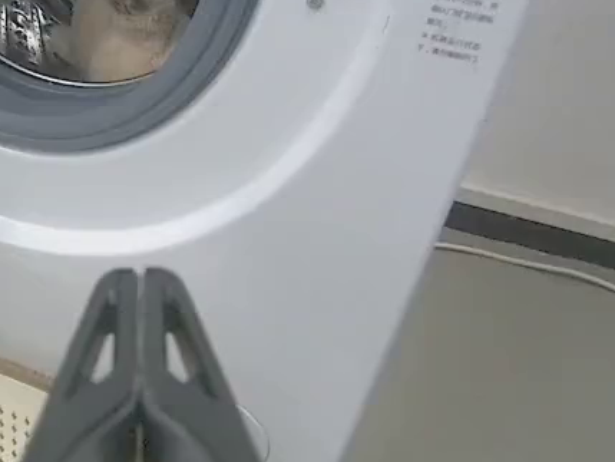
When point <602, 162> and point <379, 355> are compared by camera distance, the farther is point <602, 162>.
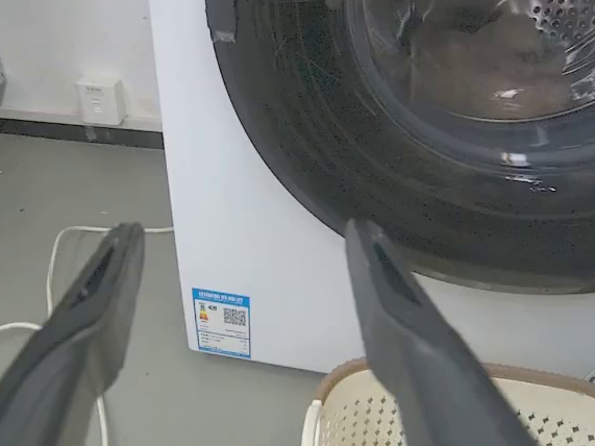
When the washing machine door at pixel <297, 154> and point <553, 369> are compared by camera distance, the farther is point <553, 369>.
